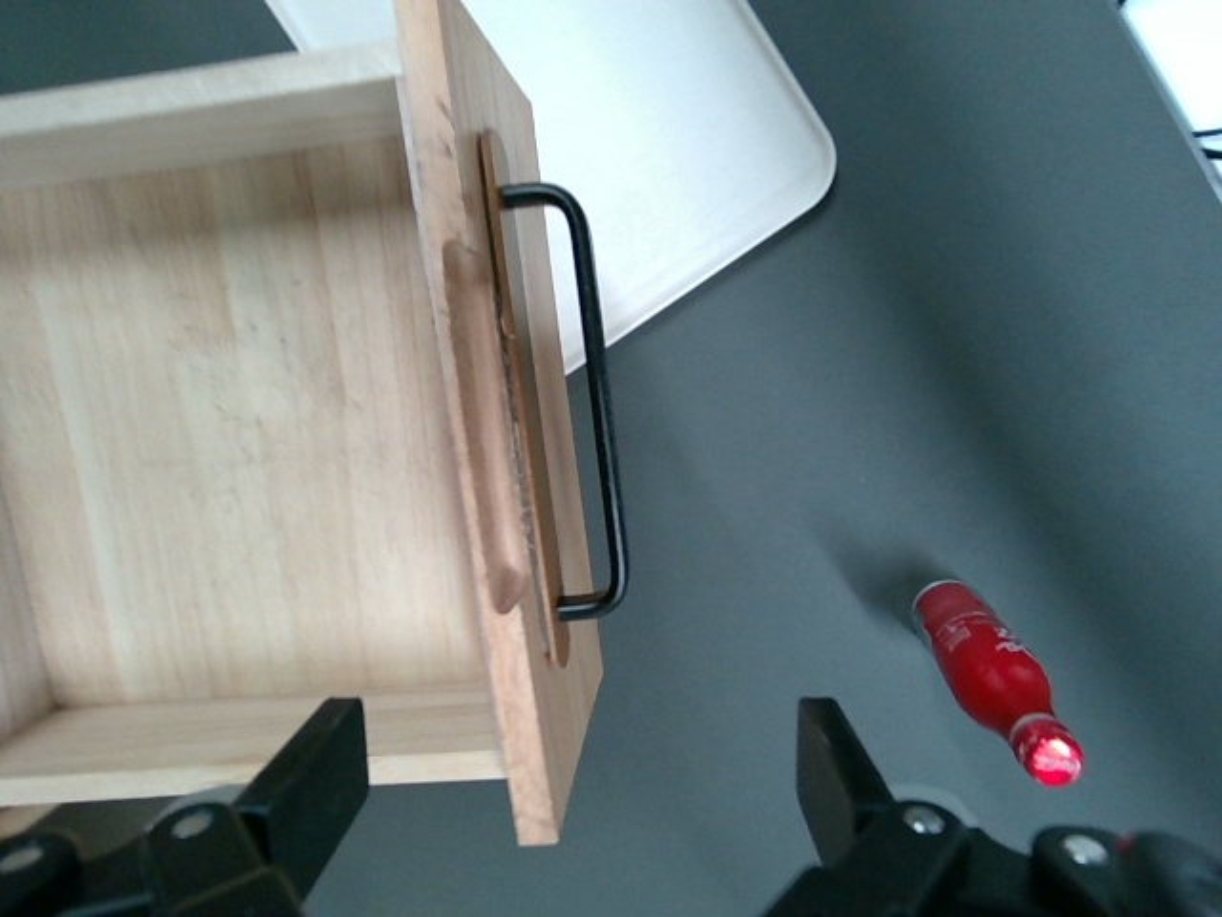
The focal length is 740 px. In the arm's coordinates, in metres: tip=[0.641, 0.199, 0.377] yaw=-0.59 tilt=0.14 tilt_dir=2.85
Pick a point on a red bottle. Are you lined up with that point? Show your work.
Red bottle: at (995, 677)
Spot straight below the gripper: (681, 439)
Gap right in the image ≈ 0.183 m
Gap up in the image ≈ -0.116 m
Image right, in the arm's axes = (cos(yaw), sin(yaw)) = (cos(-0.59), sin(-0.59)) = (0.831, -0.556)
Image up, in the arm's axes = (-sin(yaw), cos(yaw)) = (0.556, 0.831)
Move = gap right × image right + gap up × image up = 0.183 × (0.831, -0.556) + (-0.116) × (0.556, 0.831) = (0.088, -0.198) m
Goal = tip + move = (0.641, 0.199) + (0.088, -0.198) = (0.729, 0.001) m
Length of the move = √(0.088² + (-0.198)²) = 0.217 m
Lined up (within 0.02 m)? 0.217 ≥ 0.02, so no
